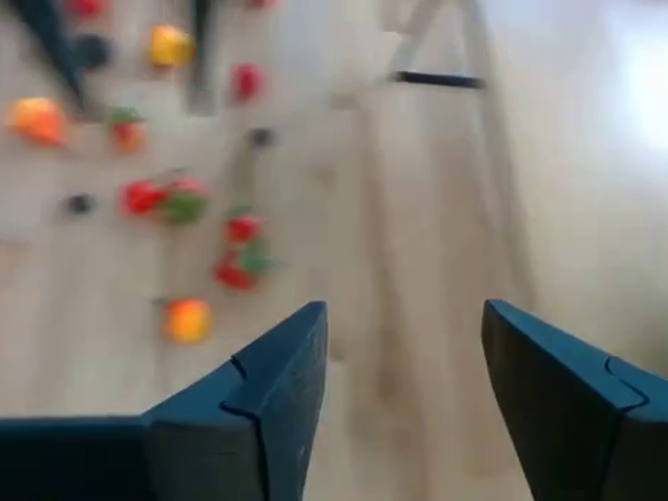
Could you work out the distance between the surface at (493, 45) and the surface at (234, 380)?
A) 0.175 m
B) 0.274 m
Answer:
B)
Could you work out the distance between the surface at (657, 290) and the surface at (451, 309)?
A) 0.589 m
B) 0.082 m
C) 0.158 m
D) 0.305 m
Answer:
C)
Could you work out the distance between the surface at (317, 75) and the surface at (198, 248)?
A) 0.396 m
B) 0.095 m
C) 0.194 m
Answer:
C)
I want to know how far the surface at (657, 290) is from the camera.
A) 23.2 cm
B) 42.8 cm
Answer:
A)
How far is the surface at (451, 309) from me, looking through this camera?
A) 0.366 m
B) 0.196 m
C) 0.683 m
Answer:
A)
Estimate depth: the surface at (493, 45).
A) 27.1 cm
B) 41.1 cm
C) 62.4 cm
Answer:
A)
